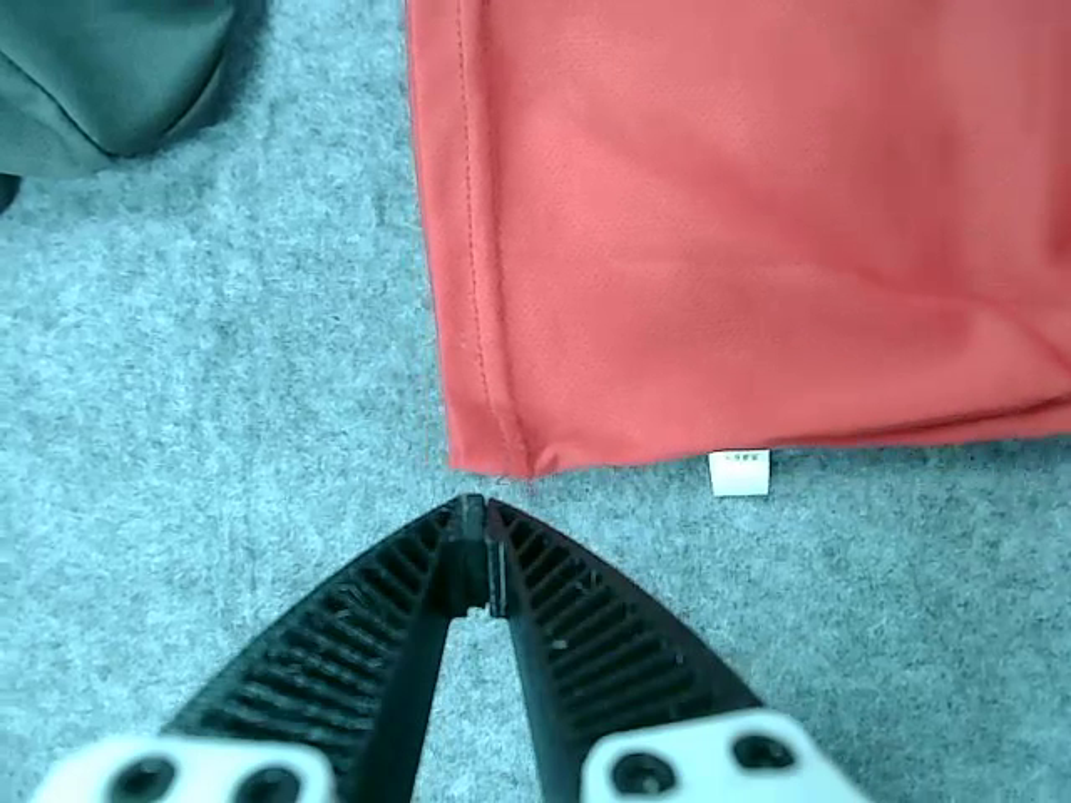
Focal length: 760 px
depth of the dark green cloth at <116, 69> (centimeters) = 17.7
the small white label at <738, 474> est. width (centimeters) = 1.6
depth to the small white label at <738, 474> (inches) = 8.0
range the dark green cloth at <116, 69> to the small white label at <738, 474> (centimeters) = 18.2
